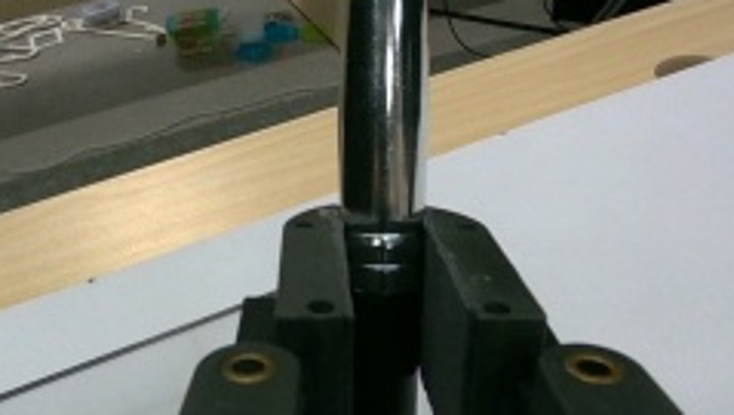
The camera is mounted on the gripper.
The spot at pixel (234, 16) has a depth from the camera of 1.95 m.
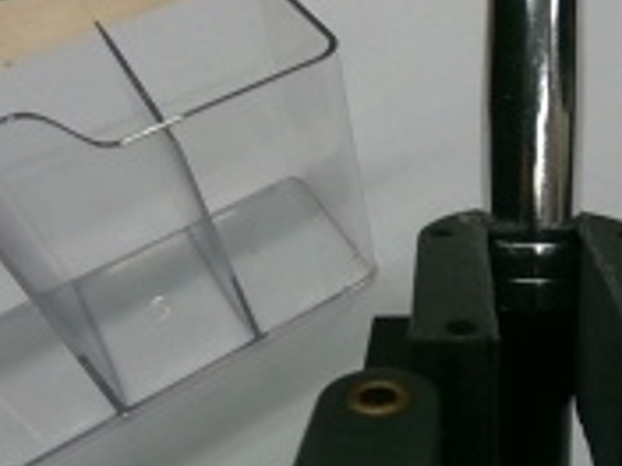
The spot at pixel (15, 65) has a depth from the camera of 0.20 m.
